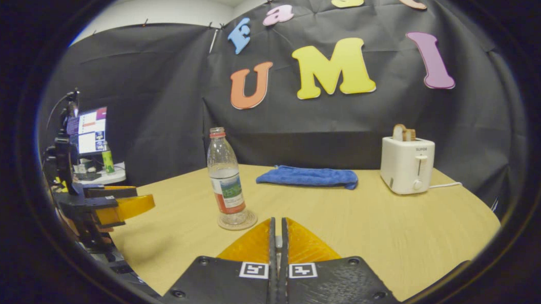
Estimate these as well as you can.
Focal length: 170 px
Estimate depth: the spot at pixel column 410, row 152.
approx. 11.8 inches
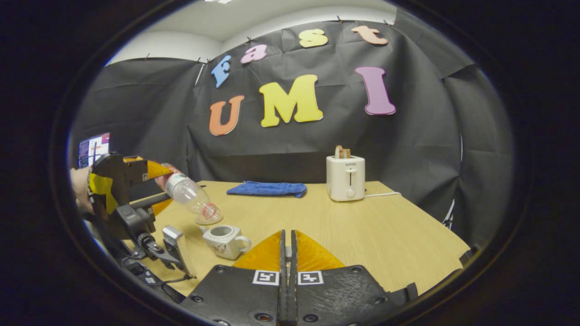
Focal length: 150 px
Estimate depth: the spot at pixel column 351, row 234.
approx. 10.8 inches
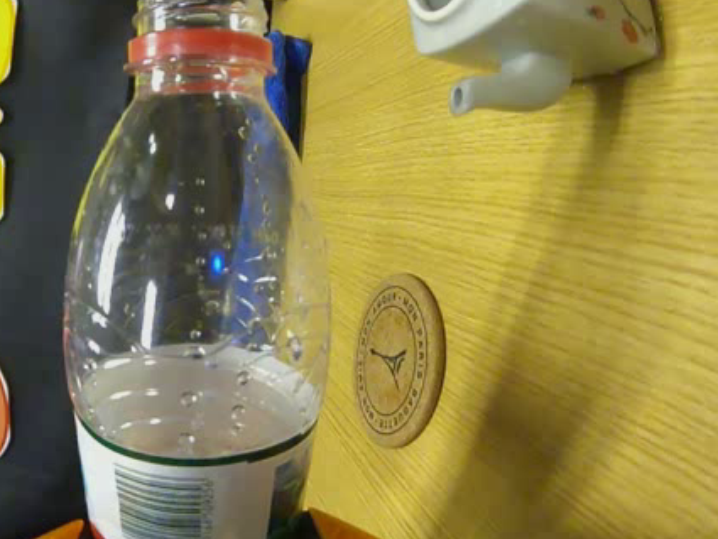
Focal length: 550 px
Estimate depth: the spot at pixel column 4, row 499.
approx. 24.2 inches
